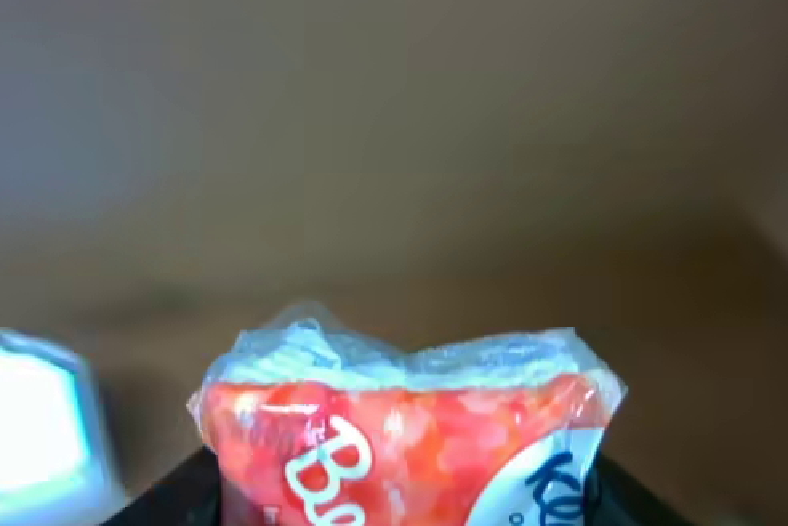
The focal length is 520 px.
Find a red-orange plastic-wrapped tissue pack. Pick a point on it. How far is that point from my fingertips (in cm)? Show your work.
Where the fingertips would meet: pixel (400, 446), depth ≈ 9.5 cm
Red-orange plastic-wrapped tissue pack: pixel (383, 446), depth ≈ 6.8 cm
Forward = object depth - fingertip depth = 6.8 - 9.5 = -2.7 cm
Right of the fingertips ≈ -0.2 cm
Down from the fingertips ≈ -1.0 cm
Straight-line distance = sqrt(forward^2 + right^2 + down^2) = sqrt((-2.7)^2 + (-0.2)^2 + (-1.0)^2) = 2.9 cm
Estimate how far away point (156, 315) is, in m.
0.496
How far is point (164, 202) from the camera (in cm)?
40.1
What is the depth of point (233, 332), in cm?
49.4
